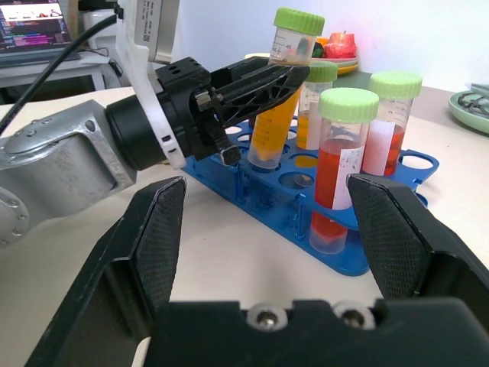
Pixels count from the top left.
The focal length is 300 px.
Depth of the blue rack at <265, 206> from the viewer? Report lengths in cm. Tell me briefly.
The blue rack at <265, 206> has a depth from the camera of 26.1 cm.
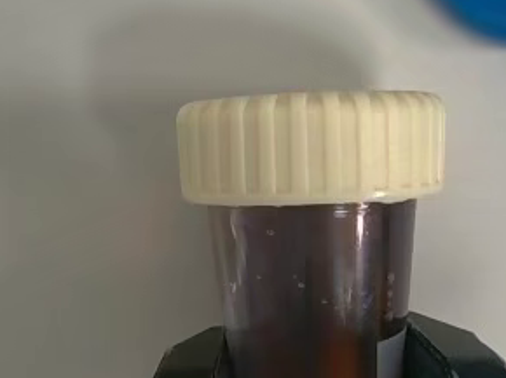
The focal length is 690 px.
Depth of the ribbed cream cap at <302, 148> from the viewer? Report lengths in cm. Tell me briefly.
The ribbed cream cap at <302, 148> has a depth from the camera of 7.5 cm.
